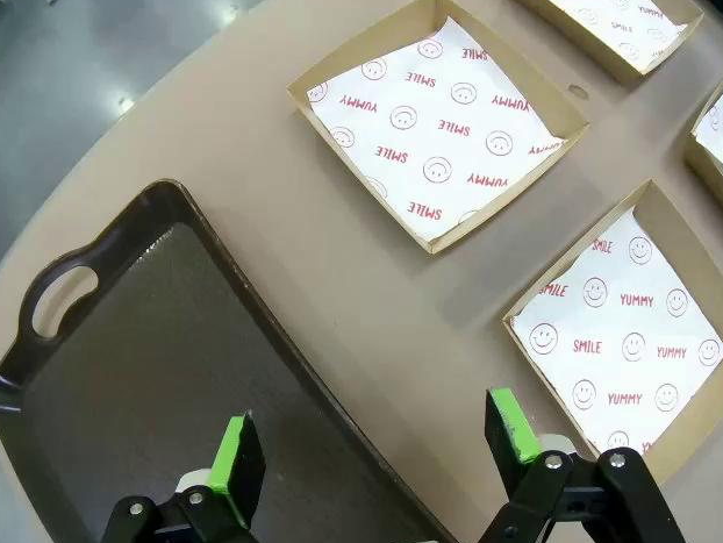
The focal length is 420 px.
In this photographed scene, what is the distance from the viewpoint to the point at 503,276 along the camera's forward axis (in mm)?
238

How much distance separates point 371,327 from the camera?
0.244 m

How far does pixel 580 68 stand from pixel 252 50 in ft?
0.816

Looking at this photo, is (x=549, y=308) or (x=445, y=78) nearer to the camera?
(x=549, y=308)

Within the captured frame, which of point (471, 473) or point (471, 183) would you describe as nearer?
point (471, 473)

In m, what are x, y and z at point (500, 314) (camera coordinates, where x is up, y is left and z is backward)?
(-0.025, -0.081, -0.235)

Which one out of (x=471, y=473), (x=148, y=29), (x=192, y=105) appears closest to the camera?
(x=471, y=473)

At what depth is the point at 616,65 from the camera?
0.774 ft

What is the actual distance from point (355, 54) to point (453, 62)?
0.226 ft

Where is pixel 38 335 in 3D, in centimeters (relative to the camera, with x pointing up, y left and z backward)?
(-5.3, 26.8, -27.5)

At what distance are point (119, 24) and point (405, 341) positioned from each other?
1.595 metres

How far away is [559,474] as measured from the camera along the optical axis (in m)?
0.084

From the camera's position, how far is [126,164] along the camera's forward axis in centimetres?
29.1

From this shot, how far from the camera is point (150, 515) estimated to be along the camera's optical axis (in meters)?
0.080

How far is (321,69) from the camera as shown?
0.258 m

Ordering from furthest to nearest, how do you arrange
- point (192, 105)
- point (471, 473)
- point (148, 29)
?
1. point (148, 29)
2. point (192, 105)
3. point (471, 473)

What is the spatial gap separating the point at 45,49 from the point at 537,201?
196.5 centimetres

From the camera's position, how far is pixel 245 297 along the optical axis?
252 mm

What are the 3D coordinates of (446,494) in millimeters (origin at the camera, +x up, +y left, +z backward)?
(-131, -50, -221)

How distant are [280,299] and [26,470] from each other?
279mm

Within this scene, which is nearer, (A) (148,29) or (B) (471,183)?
(B) (471,183)

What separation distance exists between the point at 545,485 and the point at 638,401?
187 mm

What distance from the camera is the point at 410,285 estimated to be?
0.245 metres
